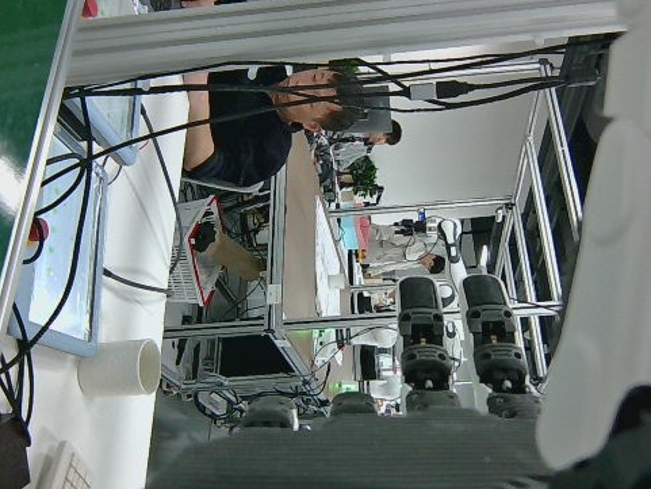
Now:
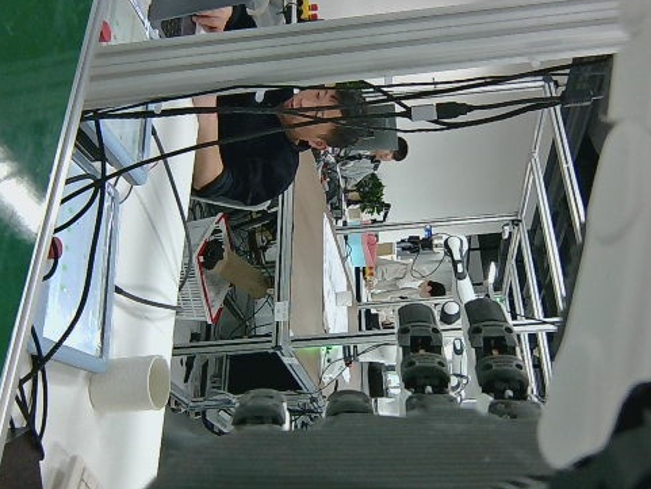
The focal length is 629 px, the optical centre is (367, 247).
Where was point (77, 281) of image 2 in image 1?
[64, 263]
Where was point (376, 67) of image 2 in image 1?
[372, 43]
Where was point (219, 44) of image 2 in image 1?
[211, 18]
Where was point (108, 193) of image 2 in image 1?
[96, 173]
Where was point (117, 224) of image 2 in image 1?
[105, 205]
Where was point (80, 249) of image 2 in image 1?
[66, 231]
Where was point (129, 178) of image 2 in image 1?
[117, 158]
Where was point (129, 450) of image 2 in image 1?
[119, 435]
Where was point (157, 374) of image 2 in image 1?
[148, 358]
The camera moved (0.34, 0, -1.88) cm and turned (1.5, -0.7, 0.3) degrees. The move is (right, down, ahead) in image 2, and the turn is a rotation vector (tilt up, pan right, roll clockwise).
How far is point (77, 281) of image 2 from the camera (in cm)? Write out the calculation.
In image 1: (64, 263)
Lens distortion: small
With the camera's turn undone = (64, 263) rotated by (-1.5, 0.7, -0.3) degrees = (73, 281)
Disparity in x = 73 - 77 = -4 px, too small to triangulate
Depth by eye ≈ 86.8 cm
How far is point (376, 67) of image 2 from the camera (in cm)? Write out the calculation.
In image 1: (372, 43)
Lens distortion: small
With the camera's turn undone = (372, 43) rotated by (-1.5, 0.7, -0.3) degrees = (379, 61)
Disparity in y = 61 - 67 = -6 px, too small to triangulate
Depth by eye ≈ 61.0 cm
